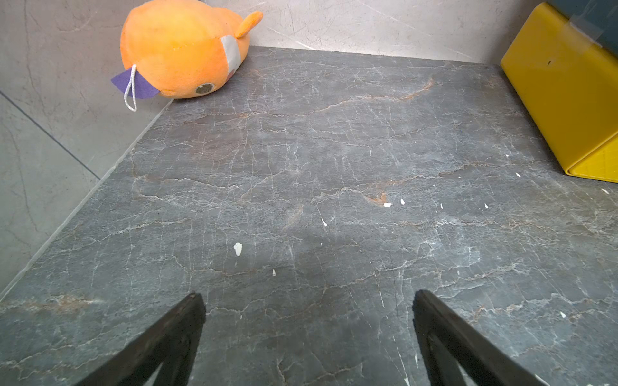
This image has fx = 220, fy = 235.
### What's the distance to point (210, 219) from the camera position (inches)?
Measured from the camera, point (210, 219) is 7.2 inches away.

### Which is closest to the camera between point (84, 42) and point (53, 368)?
Between point (53, 368) and point (84, 42), the nearer to the camera turns out to be point (53, 368).

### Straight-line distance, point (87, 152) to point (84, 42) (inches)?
Taking depth into account, point (87, 152) and point (84, 42) are 4.5 inches apart.

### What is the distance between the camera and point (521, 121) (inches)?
In this image, the depth of point (521, 121) is roughly 10.1 inches.

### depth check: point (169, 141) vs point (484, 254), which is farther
Seen from the camera, of point (169, 141) and point (484, 254) the further one is point (169, 141).

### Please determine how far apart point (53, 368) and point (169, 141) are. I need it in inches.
Point (53, 368) and point (169, 141) are 7.2 inches apart.

